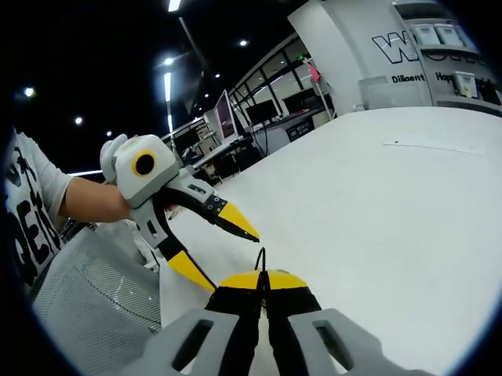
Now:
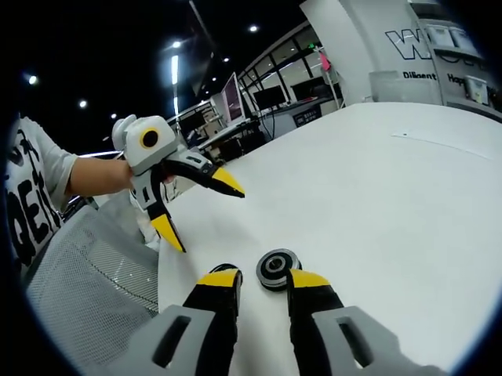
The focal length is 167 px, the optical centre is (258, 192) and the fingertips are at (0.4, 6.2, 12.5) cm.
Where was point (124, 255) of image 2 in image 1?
[124, 275]
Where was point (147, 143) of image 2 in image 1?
[142, 170]
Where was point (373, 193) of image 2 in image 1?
[366, 205]
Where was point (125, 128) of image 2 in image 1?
[114, 152]
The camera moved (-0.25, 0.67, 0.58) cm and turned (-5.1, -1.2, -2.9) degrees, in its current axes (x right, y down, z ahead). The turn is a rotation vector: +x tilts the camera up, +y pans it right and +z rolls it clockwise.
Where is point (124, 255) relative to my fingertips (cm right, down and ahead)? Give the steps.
Same point in image 1: (124, 275)
Lens distortion: too large to triangulate
Depth ≈ 20.4 cm
Right of the camera ≈ -23.5 cm
Down from the camera ≈ 11.1 cm
From the fingertips = (right, down, depth) - fingertips = (-23.5, 11.1, 20.4) - (0.4, 6.2, 12.5) = (-23.9, 4.9, 7.9) cm
Would the fingertips close on that exact spot? no
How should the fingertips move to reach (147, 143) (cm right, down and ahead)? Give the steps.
Same point in image 1: (142, 170)
Lens distortion: too large to triangulate
Depth ≈ 17.4 cm
Right of the camera ≈ -14.3 cm
Down from the camera ≈ -6.3 cm
From the fingertips = (right, down, depth) - fingertips = (-14.3, -6.3, 17.4) - (0.4, 6.2, 12.5) = (-14.7, -12.5, 4.9) cm
Would the fingertips close on that exact spot? no
